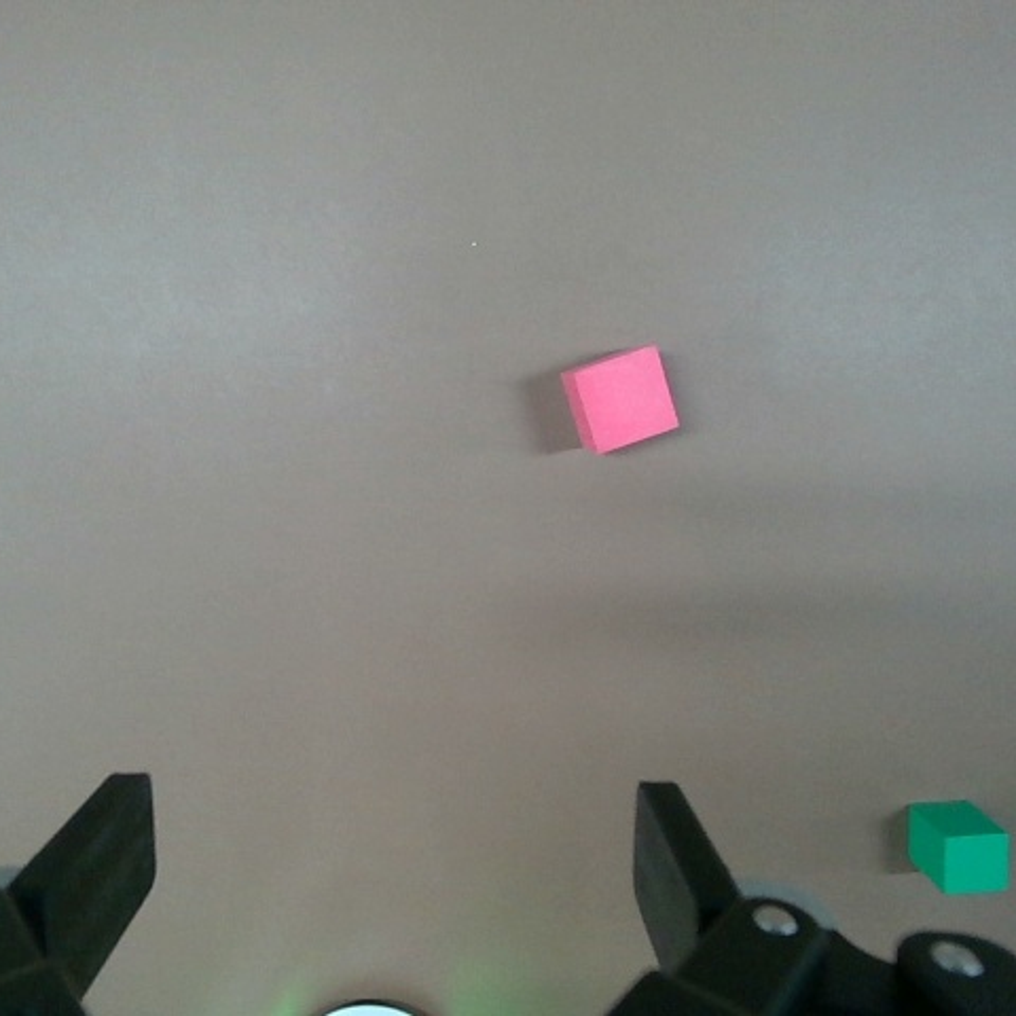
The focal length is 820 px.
### How wide must the gripper open to fit around the pink cube at pixel x=621, y=403, in centimetres? Digits only.
6.6

### depth from camera for the green cube at pixel x=959, y=847
In centimetres, please. Digits only.
63.1

### depth from camera for the pink cube at pixel x=621, y=403
In centimetres, please. Digits only.
56.3

